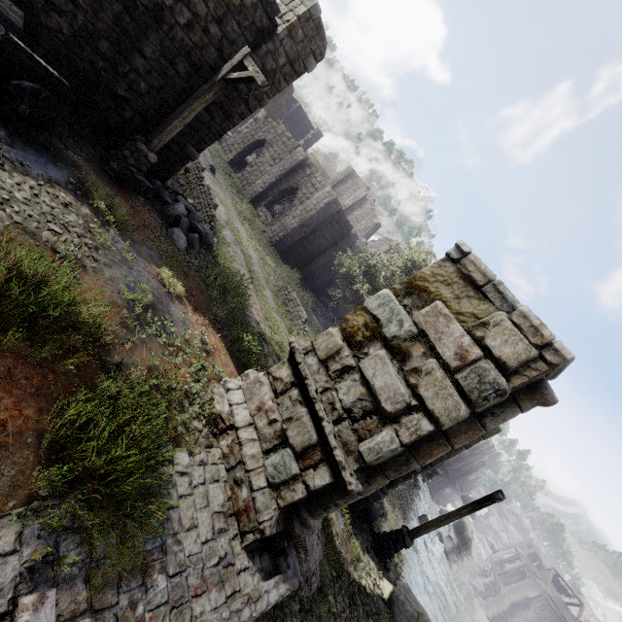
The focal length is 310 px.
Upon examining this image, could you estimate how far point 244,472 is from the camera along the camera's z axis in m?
5.86

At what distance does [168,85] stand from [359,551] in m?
14.9

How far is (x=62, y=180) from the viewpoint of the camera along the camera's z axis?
6.32 metres

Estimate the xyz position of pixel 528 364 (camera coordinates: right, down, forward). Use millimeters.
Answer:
(3244, 806, 4645)

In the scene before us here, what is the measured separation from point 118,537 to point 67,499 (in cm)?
81

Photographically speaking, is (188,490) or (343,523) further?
(343,523)

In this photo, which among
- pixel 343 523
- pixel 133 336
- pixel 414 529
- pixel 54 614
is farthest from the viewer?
pixel 414 529

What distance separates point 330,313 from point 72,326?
28.5 meters

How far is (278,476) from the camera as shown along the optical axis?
18.6 ft

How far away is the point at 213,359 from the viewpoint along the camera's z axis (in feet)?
24.8

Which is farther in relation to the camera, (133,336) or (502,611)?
(502,611)

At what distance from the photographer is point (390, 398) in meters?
5.27

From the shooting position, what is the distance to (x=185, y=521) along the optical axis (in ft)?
15.6

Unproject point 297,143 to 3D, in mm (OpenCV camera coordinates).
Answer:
(-1061, -13561, 25156)

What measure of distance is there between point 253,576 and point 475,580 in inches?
1658

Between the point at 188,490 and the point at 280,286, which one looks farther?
the point at 280,286

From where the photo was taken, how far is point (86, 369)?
14.9 ft

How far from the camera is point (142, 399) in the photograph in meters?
4.98

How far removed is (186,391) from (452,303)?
5.27 meters

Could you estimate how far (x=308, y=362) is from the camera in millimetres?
6344

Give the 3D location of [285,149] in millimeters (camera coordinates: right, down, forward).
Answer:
(-2108, -13244, 25453)

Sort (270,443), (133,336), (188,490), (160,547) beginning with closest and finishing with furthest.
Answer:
1. (160,547)
2. (188,490)
3. (133,336)
4. (270,443)

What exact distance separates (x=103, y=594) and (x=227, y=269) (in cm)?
970
